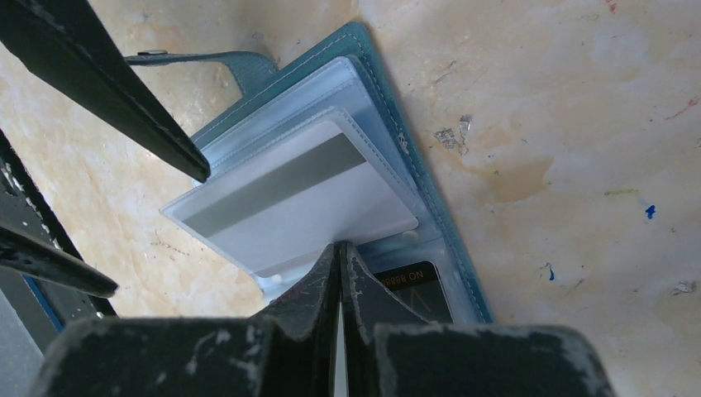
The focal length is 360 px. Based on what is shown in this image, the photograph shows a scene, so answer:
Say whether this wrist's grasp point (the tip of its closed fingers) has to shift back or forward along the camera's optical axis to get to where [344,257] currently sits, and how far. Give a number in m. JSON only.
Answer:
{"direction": "back", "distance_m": 0.023}

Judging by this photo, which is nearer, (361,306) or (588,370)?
(588,370)

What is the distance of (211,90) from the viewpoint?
0.530 feet

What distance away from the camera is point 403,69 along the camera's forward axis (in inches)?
4.85

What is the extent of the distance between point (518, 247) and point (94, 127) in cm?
23.1

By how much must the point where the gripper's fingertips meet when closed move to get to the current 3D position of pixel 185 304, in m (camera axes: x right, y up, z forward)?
(-0.097, -0.043, 0.069)

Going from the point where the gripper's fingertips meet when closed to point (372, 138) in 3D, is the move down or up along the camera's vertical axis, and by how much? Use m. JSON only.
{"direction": "up", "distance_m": 0.042}

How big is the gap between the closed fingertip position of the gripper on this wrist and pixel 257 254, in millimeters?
38

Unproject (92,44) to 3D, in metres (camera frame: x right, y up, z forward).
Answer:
(-0.065, 0.040, 0.089)

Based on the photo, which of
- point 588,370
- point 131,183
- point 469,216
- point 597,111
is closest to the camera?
point 588,370

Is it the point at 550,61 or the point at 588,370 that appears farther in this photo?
the point at 550,61

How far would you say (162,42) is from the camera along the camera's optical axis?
0.166 m

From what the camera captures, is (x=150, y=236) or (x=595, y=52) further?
(x=150, y=236)

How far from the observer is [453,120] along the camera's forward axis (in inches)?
4.77

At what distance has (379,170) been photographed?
120 mm

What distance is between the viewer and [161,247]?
0.211 m

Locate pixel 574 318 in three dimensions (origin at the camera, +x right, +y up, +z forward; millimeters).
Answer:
(77, -41, 123)

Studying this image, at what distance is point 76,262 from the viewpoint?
97 mm

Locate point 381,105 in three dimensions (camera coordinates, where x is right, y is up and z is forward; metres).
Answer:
(0.011, 0.034, 0.126)

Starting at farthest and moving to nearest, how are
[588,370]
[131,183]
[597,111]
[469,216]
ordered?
[131,183]
[469,216]
[597,111]
[588,370]

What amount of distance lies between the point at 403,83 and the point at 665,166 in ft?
0.266

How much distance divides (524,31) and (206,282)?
192mm

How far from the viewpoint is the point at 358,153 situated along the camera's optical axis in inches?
4.58

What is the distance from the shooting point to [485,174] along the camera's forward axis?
0.122 m

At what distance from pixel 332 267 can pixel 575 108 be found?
0.088 meters

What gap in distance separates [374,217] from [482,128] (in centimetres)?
4.8

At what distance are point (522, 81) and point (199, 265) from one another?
0.181 meters
